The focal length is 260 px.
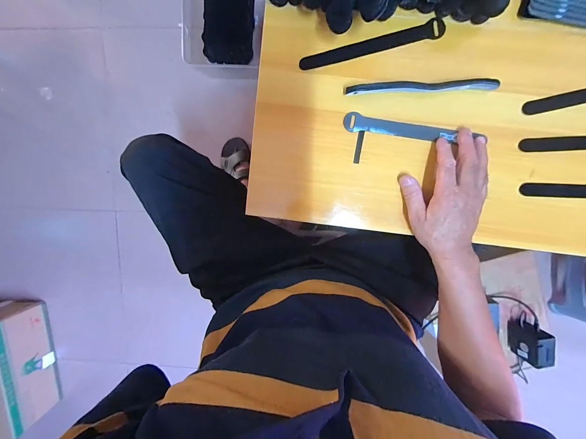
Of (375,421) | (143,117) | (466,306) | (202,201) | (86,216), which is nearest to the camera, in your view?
(375,421)

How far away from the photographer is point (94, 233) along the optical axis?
1.11 meters

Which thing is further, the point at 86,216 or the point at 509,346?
the point at 86,216

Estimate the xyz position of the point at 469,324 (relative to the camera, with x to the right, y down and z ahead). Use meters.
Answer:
(0.229, 0.136, 0.340)

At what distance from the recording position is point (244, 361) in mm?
277

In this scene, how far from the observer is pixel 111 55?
0.86 m

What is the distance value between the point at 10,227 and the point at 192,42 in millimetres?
1006

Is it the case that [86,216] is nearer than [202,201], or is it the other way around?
[202,201]

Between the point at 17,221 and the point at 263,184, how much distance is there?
124.2 centimetres

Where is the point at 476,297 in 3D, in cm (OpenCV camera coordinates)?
(24.1, 10.3, 34.3)

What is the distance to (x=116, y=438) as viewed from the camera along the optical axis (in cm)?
20.5

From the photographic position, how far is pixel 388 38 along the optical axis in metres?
0.36

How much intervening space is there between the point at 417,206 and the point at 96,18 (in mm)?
1129

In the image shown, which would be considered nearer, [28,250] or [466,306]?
[466,306]

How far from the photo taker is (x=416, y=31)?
14.24 inches

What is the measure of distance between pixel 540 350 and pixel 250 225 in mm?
721

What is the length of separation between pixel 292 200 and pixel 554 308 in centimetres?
102.5

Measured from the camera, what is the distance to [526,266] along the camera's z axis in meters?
0.65

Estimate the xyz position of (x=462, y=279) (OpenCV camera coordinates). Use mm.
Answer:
(223, 79, 342)

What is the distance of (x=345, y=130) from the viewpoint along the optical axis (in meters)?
0.38

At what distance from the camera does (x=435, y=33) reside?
1.173ft

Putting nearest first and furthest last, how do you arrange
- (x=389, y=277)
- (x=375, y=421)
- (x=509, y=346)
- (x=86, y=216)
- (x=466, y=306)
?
(x=375, y=421) < (x=466, y=306) < (x=389, y=277) < (x=509, y=346) < (x=86, y=216)

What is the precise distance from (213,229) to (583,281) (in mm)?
1059
